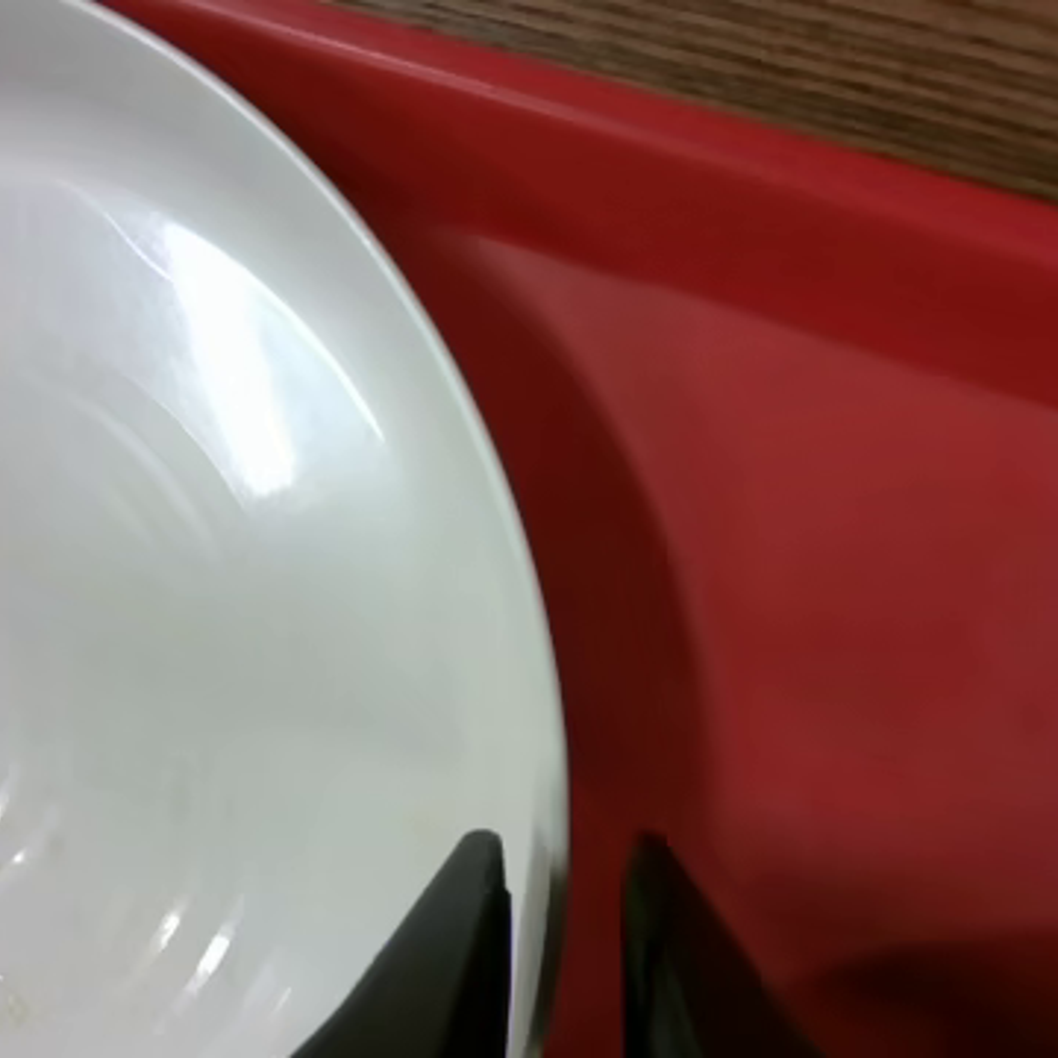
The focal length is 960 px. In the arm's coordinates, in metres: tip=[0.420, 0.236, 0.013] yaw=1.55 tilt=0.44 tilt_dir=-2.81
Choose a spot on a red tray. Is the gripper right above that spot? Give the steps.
Red tray: pixel (1015, 495)
Going straight down, the gripper lands at: (590, 812)
Gap right in the image ~ 0.047 m
Gap up in the image ~ 0.038 m
Image right, in the arm's axes = (cos(yaw), sin(yaw)) = (cos(1.55), sin(1.55)) = (0.021, 1.000)
Image up, in the arm's axes = (-sin(yaw), cos(yaw)) = (-1.000, 0.021)
Move = gap right * image right + gap up * image up = 0.047 * (0.021, 1.000) + 0.038 * (-1.000, 0.021) = (-0.037, 0.048) m
New position = tip + move = (0.420, 0.236) + (-0.037, 0.048) = (0.383, 0.284) m
Length of the move = sqrt((-0.037)**2 + 0.048**2) = 0.061 m
Lined up (within 0.02 m)? 0.061 >= 0.02, so no
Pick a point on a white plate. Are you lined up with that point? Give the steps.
White plate: pixel (92, 645)
Going straight down, the gripper lands at: (590, 812)
Gap right in the image ~ -0.061 m
Gap up in the image ~ 0.020 m
Image right, in the arm's axes = (cos(yaw), sin(yaw)) = (cos(1.55), sin(1.55)) = (0.021, 1.000)
Image up, in the arm's axes = (-sin(yaw), cos(yaw)) = (-1.000, 0.021)
Move = gap right * image right + gap up * image up = -0.061 * (0.021, 1.000) + 0.020 * (-1.000, 0.021) = (-0.021, -0.061) m
New position = tip + move = (0.420, 0.236) + (-0.021, -0.061) = (0.399, 0.175) m
Length of the move = sqrt((-0.021)**2 + (-0.061)**2) = 0.065 m
Lined up (within 0.02 m)? 0.065 >= 0.02, so no
